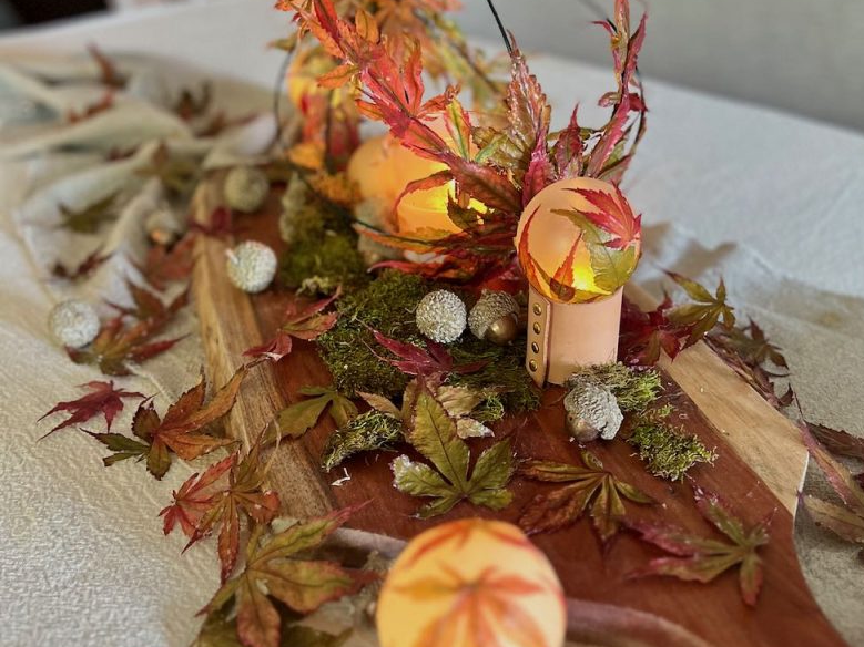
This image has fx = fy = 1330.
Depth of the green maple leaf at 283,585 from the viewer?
48.6 centimeters
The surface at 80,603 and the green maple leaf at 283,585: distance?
8.5 centimeters
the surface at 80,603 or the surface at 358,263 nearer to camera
the surface at 80,603
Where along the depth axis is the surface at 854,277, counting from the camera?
71.4 centimeters
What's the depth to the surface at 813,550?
52.5 centimeters
